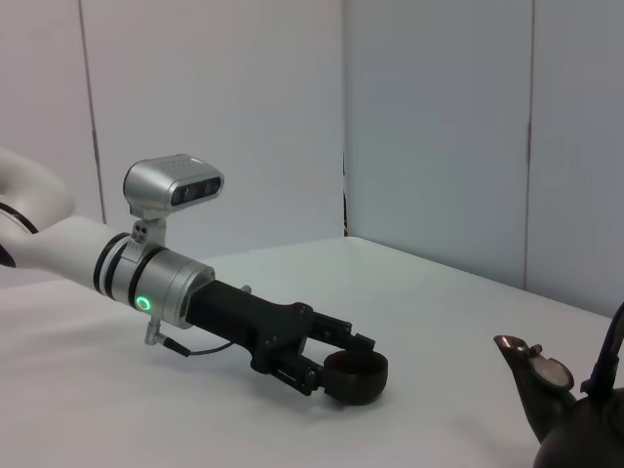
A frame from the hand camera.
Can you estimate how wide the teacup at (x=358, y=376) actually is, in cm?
5.0

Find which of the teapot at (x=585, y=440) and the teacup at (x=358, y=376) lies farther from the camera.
teacup

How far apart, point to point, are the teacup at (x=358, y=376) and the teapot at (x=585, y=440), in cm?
19.7

